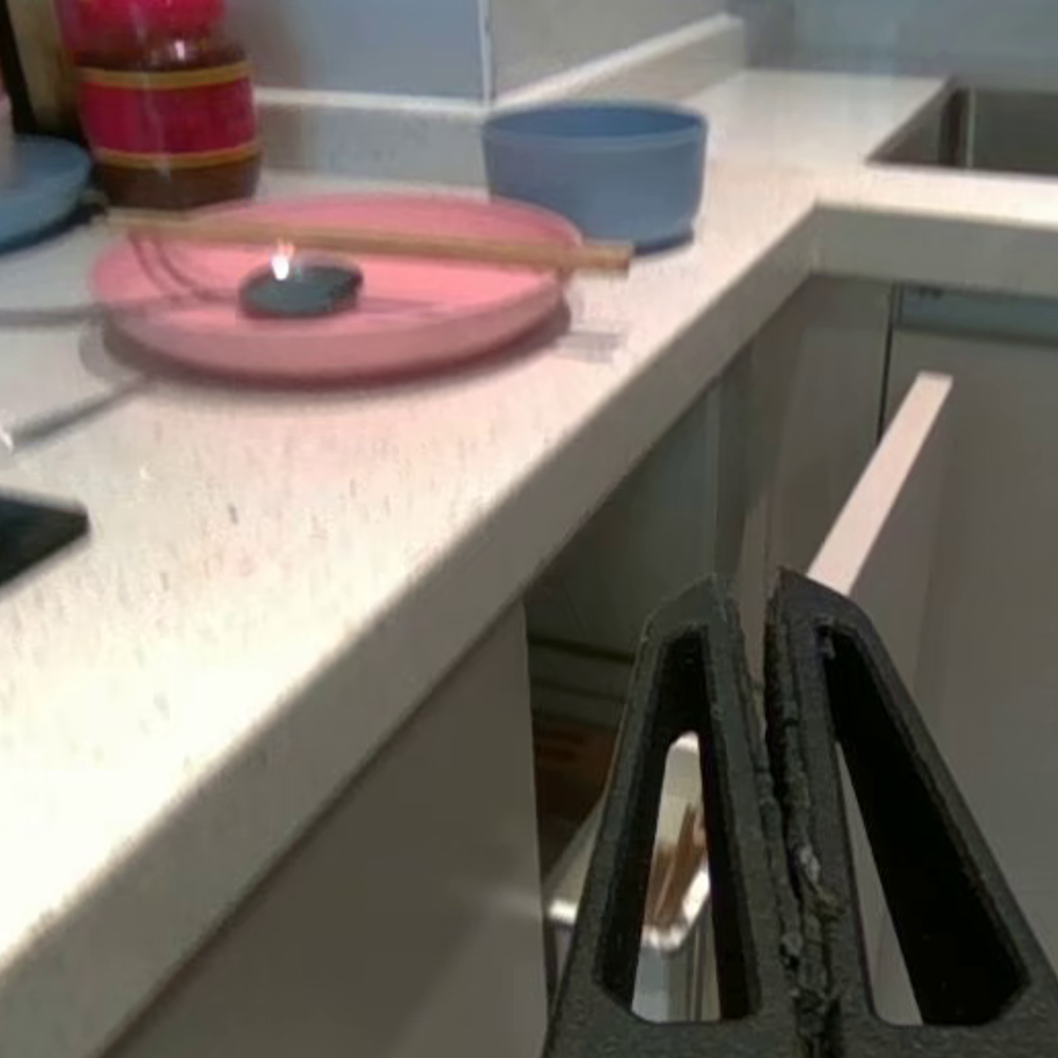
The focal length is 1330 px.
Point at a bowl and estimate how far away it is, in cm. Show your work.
Position in the image: (596, 160)
Edges: (485, 163), (703, 182)
Size in the image = sqrt((703 - 485)**2 + (182 - 163)**2) = 219 px
Real size ~ 10.7 cm
Depth = focal length * real size / size in the image = 1330 * 10.7 / 219 = 65.0 cm
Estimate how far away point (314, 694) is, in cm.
33.7
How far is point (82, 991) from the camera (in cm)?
27.1
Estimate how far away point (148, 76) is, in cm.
66.5
